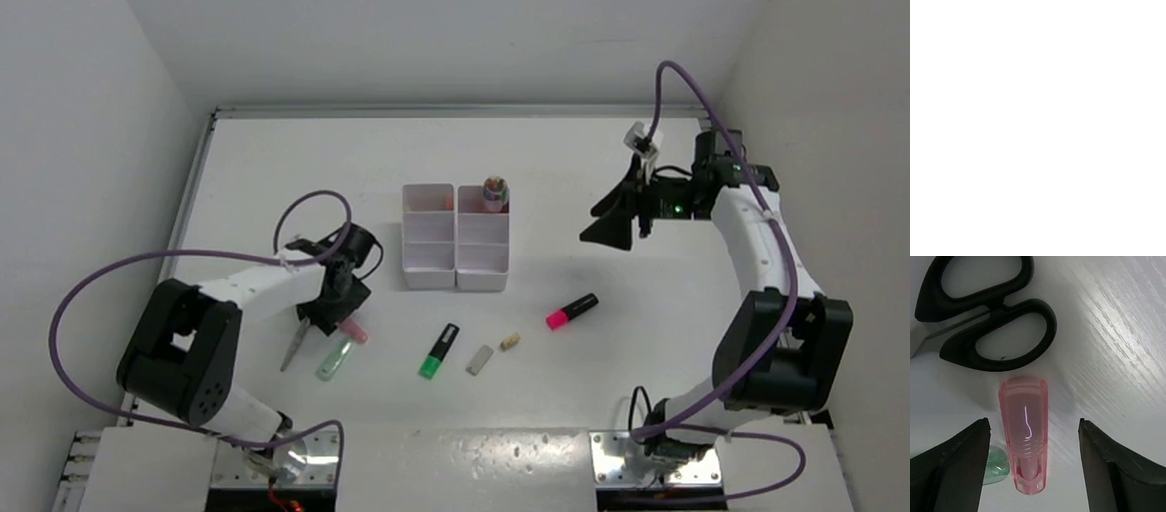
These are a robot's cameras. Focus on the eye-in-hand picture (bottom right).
(1) What's the distance from my viewpoint to the pink pen at <1023, 432> (cm)? Number only.
Solution: 15.7
(2) For a two-finger grasp, how wide is the pink pen at <1023, 432> (cm)? Number only.
Solution: 2.6
